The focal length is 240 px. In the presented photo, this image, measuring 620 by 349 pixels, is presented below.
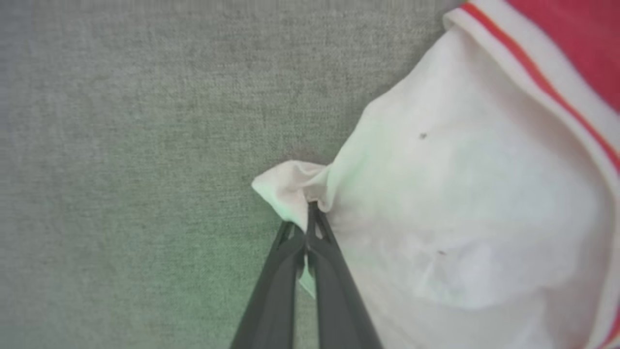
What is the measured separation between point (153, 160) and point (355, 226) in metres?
0.084

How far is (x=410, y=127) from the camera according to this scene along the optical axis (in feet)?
0.298

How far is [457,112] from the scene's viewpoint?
0.091 m

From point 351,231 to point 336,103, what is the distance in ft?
0.169

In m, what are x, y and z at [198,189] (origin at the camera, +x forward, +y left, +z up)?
(0.093, 0.044, -0.009)

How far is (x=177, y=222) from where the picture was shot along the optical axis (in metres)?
0.096

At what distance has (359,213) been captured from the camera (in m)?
0.096

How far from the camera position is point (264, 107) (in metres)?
0.088

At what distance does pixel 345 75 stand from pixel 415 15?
3.2 centimetres

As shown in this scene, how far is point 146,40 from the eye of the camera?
0.085 metres

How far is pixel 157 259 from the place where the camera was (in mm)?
99

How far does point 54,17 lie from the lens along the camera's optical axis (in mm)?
84

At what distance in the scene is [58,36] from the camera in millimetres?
85

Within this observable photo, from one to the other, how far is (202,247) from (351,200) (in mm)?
64

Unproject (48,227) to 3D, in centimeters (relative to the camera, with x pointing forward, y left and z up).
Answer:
(9.7, 11.4, -2.6)

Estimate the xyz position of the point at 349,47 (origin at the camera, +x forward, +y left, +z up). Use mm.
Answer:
(84, -14, 43)

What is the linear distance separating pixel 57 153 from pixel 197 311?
0.292 ft

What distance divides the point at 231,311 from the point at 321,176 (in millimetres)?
74
